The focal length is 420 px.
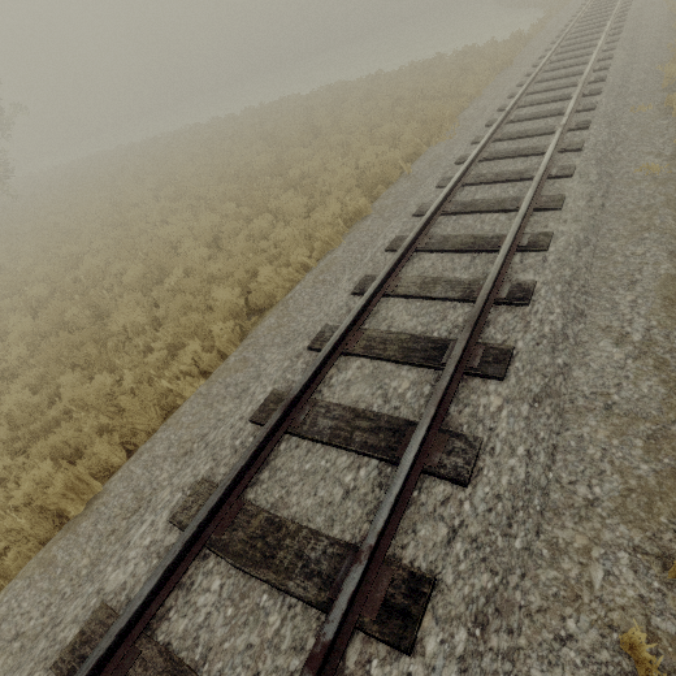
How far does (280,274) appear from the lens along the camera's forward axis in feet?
27.4

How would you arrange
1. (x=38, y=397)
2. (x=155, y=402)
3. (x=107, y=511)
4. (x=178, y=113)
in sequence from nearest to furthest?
(x=107, y=511)
(x=155, y=402)
(x=38, y=397)
(x=178, y=113)

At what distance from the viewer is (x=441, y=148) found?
35.0 ft

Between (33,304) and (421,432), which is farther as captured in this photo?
(33,304)

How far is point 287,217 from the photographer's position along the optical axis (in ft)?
33.9

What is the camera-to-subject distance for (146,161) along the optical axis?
80.6ft

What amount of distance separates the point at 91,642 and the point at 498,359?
14.0 feet

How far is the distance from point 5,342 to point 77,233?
7832mm

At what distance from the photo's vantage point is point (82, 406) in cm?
655

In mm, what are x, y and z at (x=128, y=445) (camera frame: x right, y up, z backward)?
(-2709, -1389, -5580)

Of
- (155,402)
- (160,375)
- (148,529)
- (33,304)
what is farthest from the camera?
(33,304)

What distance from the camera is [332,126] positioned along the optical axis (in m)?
17.6

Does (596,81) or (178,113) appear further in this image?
(178,113)

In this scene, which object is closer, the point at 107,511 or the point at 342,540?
the point at 342,540

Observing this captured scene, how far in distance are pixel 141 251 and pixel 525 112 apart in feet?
36.1

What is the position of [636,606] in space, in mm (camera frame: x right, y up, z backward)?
(1912, -1714, -2589)

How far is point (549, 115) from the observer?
958cm

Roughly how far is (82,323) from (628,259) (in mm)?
10183

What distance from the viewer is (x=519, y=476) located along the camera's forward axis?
3.36m

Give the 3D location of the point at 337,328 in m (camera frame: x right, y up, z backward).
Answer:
(0.01, 0.13, -5.57)

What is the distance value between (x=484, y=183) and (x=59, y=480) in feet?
26.5
